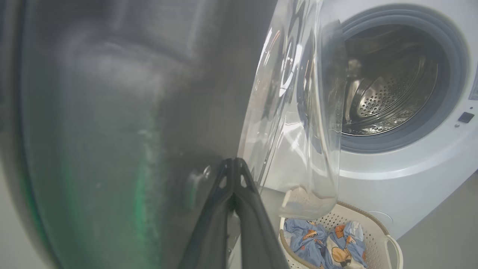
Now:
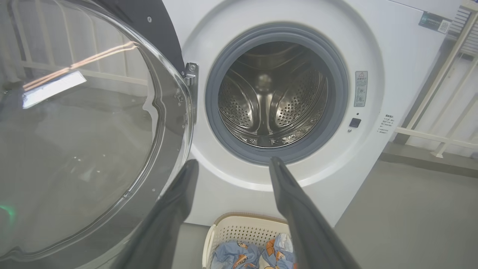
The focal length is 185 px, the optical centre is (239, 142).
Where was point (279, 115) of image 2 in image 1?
[363, 104]
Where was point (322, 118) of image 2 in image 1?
[426, 109]
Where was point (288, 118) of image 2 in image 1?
[373, 108]
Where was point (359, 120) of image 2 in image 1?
[471, 115]
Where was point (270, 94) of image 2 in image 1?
[357, 80]
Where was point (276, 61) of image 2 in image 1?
[370, 46]
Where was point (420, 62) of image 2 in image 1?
out of view
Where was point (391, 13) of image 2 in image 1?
out of view
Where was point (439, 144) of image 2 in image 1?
out of view
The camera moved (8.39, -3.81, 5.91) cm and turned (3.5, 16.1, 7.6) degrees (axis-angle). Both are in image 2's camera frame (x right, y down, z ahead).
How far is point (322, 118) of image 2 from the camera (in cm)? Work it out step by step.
Match in image 1: (426, 109)
Lens distortion: too large to triangulate
Depth ≈ 46.8 cm
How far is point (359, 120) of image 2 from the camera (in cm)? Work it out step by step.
Match in image 1: (471, 115)
Lens distortion: too large to triangulate
Depth ≈ 45.0 cm
